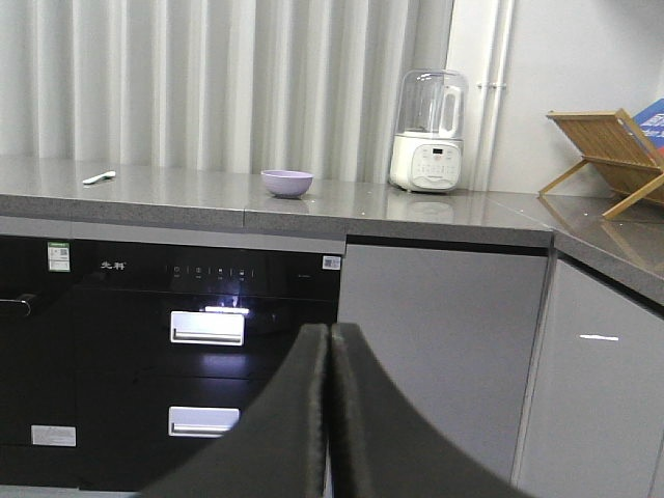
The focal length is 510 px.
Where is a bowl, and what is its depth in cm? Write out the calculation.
Position in the image: (287, 183)
Endpoints: (265, 184), (310, 184)
Size in pixels = 310 - 265 = 45 px
Physical size: about 11.3 cm
Depth = focal length * physical size / size in pixels = 510 * 11.3 / 45 = 128.1 cm
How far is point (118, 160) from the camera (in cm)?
175.1
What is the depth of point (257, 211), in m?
1.12
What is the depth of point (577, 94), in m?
1.71
